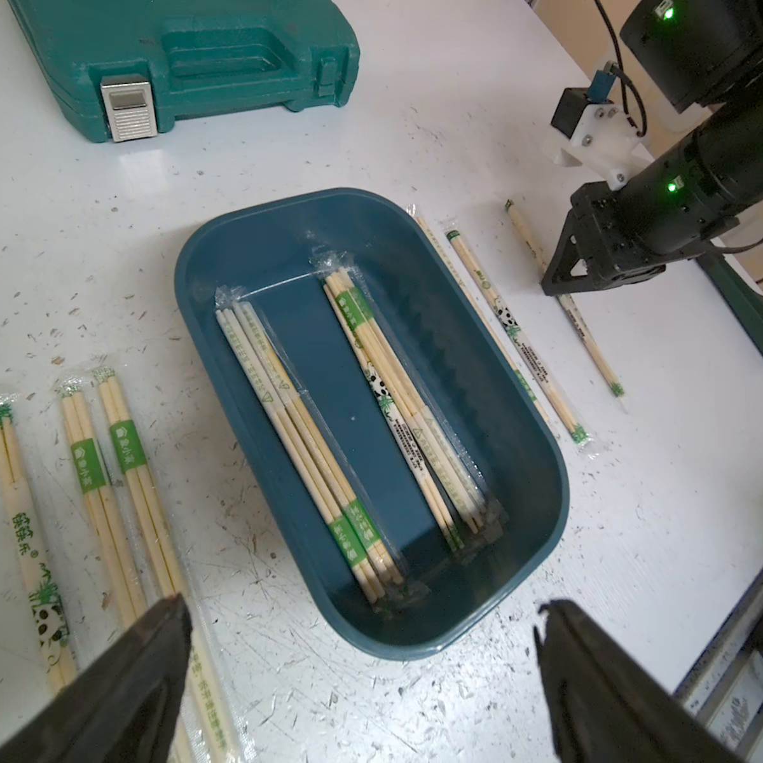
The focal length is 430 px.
1. In photo terms, if a rope tied to the green tool case located at 210,56 is pulled leftwards, does the green tool case located at 210,56 move toward the centre or away from the centre?
Away from the centre
2. Imagine arms parked at each side of the frame. Which arm, right or left, would need to stretch less to reach the smooth plastic tray located at 252,250?
Left
